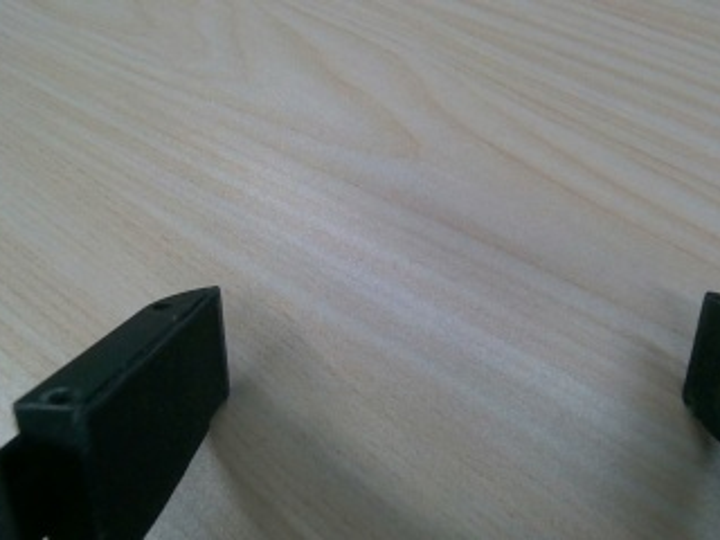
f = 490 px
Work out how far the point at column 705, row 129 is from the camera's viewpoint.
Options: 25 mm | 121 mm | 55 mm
121 mm
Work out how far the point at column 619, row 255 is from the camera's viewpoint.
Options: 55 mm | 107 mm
107 mm
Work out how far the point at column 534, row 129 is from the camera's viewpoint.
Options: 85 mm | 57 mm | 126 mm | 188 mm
126 mm
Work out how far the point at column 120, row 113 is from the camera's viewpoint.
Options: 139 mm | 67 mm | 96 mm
139 mm
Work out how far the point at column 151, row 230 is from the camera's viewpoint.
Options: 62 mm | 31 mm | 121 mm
121 mm
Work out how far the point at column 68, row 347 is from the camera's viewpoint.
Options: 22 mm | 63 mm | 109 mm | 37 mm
109 mm
